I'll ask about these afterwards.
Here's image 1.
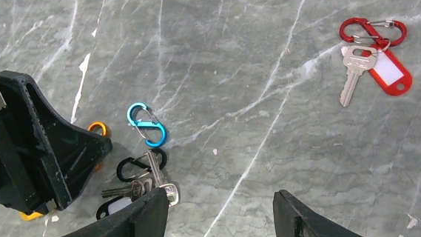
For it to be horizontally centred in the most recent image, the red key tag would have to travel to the left.
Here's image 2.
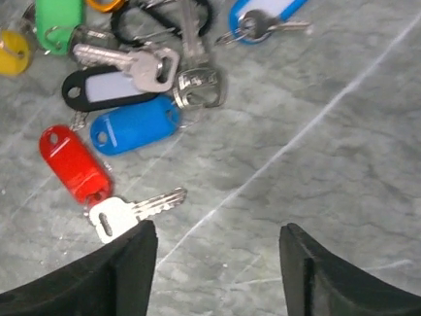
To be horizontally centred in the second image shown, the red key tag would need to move right.
